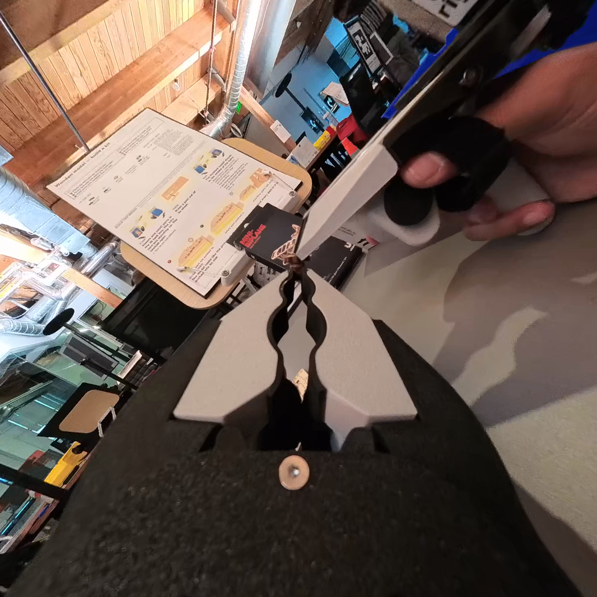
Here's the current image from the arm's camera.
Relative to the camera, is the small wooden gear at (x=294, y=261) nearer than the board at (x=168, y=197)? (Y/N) Y.
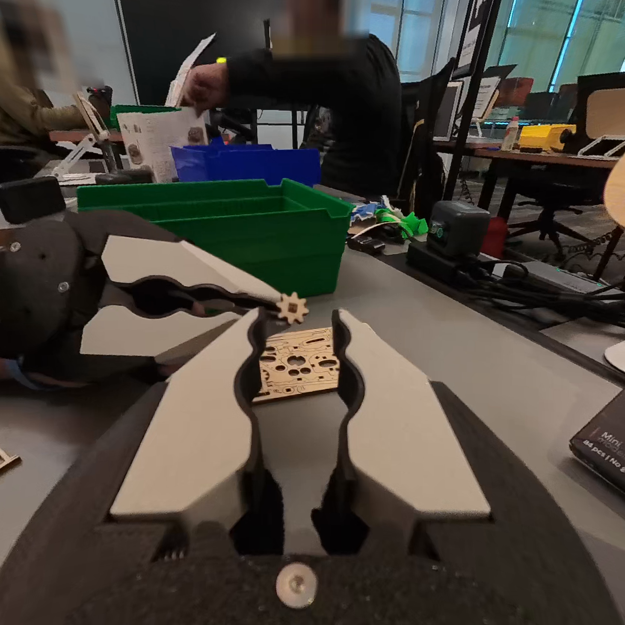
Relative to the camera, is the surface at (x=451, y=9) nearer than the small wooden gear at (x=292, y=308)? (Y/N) N.
